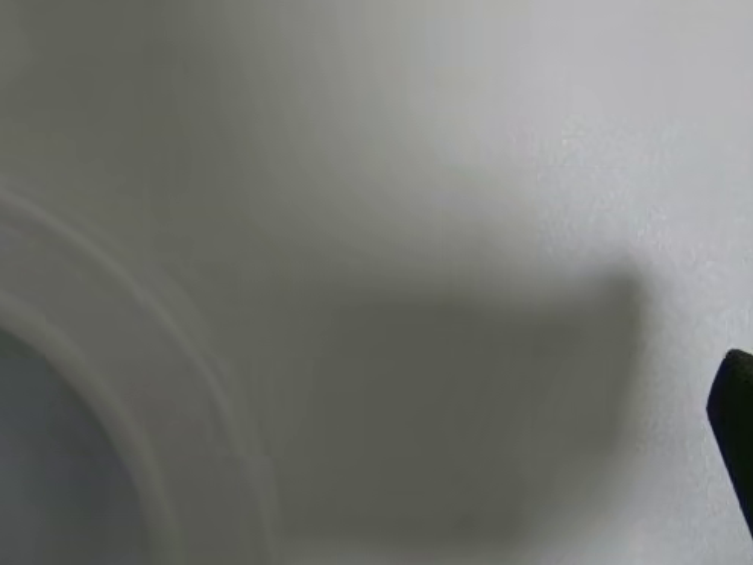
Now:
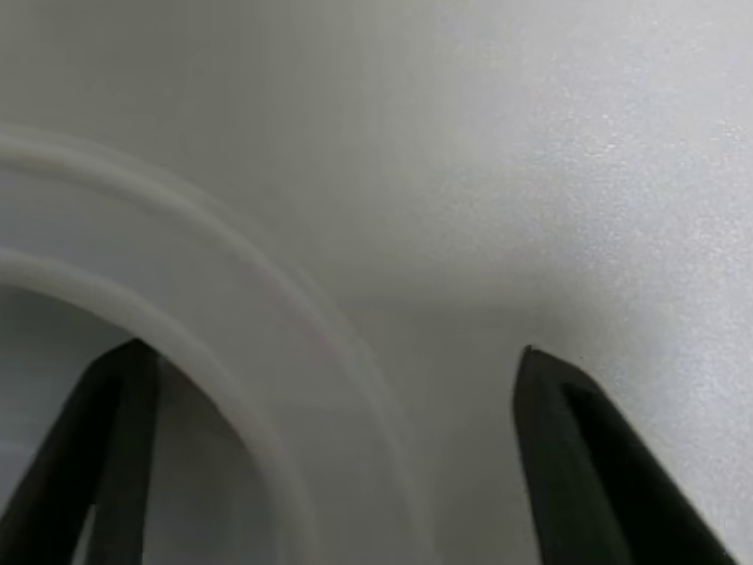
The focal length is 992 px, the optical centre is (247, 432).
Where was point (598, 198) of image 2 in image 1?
[547, 197]
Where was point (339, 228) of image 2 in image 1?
[313, 223]
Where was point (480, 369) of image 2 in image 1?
[442, 353]
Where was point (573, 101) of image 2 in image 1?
[522, 110]
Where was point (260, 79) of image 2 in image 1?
[241, 88]
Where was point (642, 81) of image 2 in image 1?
[584, 93]
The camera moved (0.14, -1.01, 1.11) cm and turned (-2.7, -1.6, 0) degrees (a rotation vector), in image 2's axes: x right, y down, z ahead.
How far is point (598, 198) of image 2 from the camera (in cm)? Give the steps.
In image 1: (547, 197)
Lens distortion: small
Without the rotation = (547, 197) rotated by (2.7, 1.6, 0) degrees = (581, 145)
Disparity in y = 145 − 198 = -53 px
Pixels from centre = 145 − 432 = -287 px
Depth = (focal length × move down − pixels from centre × move ahead) ÷ disparity = (992 × (-1.01) − (-287) × 1.11) ÷ (-53) = (-1001.92 − (-318.57)) ÷ (-53) = -683.35 ÷ (-53) = 12.9 cm
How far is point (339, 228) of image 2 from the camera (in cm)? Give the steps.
In image 1: (313, 223)
Lens distortion: small
Without the rotation = (313, 223) rotated by (2.7, 1.6, 0) degrees = (342, 173)
Disparity in y = 173 − 228 = -55 px
Pixels from centre = 173 − 432 = -259 px
Depth = (focal length × move down − pixels from centre × move ahead) ÷ disparity = (992 × (-1.01) − (-259) × 1.11) ÷ (-55) = (-1001.92 − (-287.49)) ÷ (-55) = -714.43 ÷ (-55) = 13.0 cm
